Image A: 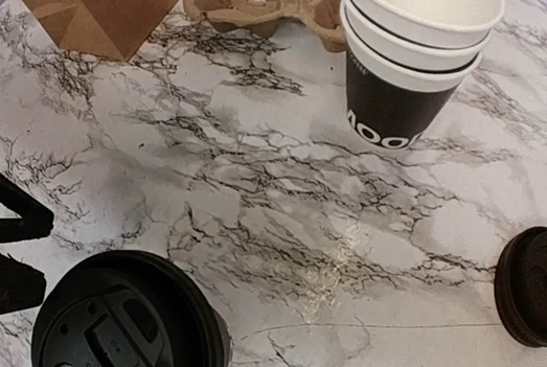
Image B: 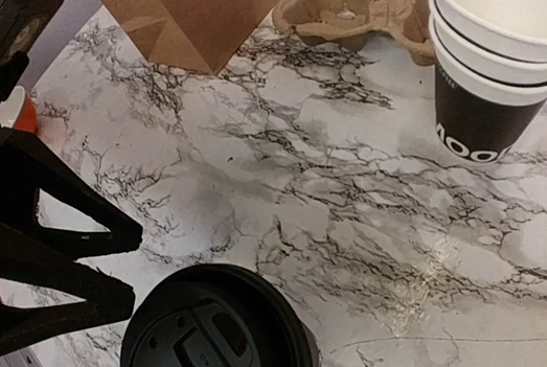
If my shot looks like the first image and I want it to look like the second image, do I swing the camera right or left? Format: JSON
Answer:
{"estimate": "left"}
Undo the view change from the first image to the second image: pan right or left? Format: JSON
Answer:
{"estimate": "right"}
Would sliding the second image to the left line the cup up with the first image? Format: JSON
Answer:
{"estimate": "yes"}
